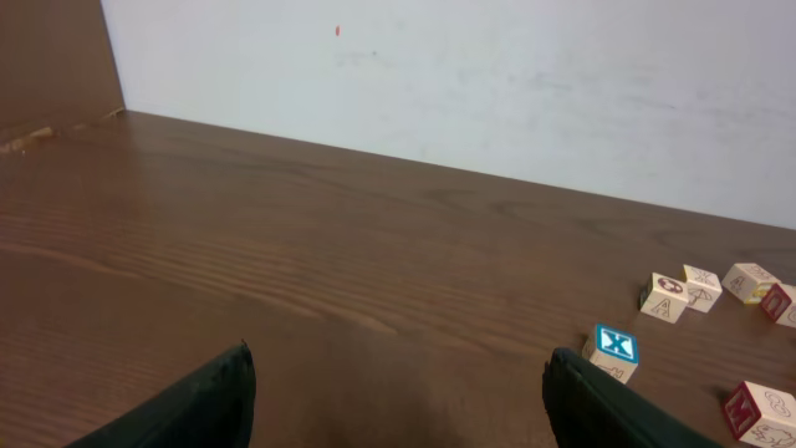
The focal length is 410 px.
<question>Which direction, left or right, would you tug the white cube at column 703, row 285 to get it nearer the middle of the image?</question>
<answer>left</answer>
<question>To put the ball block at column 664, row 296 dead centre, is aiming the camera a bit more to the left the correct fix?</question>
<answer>no</answer>
